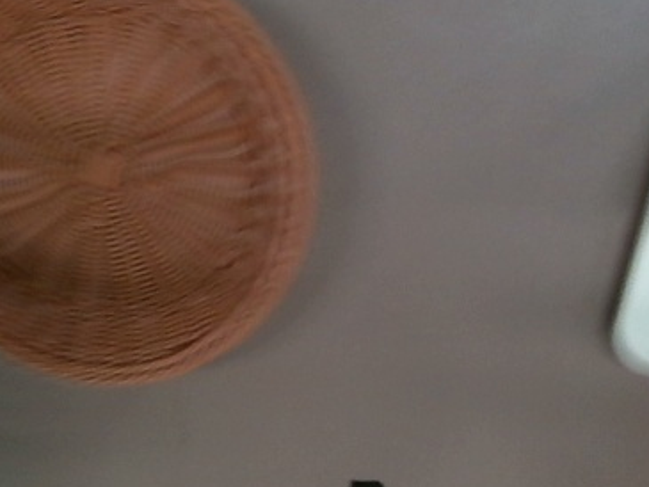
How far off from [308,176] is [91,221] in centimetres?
16.4

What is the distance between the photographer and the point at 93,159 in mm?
472

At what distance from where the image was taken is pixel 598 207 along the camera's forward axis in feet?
1.624

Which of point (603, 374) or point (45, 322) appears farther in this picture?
point (603, 374)

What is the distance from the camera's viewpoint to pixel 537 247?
0.503 metres

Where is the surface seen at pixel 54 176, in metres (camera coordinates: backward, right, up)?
(-0.475, -0.194, 0.048)

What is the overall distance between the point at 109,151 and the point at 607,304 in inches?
14.53

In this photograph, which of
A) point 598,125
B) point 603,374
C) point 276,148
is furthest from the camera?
point 603,374

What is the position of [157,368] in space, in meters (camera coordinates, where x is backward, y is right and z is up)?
(-0.470, -0.116, -0.087)

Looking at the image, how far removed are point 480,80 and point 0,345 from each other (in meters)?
0.378

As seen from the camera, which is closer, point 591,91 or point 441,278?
point 591,91

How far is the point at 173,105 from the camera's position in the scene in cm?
46.4

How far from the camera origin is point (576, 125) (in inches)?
18.85

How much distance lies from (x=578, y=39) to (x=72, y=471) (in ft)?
1.635

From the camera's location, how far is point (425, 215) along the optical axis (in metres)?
0.494

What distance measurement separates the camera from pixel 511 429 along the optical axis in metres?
0.542

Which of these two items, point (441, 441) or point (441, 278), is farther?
point (441, 441)

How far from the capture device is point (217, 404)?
53.4 centimetres

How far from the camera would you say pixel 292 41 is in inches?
18.07

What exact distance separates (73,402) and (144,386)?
0.061 m

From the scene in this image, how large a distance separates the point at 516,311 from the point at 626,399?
0.108m

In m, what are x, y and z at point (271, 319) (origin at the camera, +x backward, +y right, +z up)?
(-0.515, -0.041, -0.056)

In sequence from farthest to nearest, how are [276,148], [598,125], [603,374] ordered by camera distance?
1. [603,374]
2. [598,125]
3. [276,148]
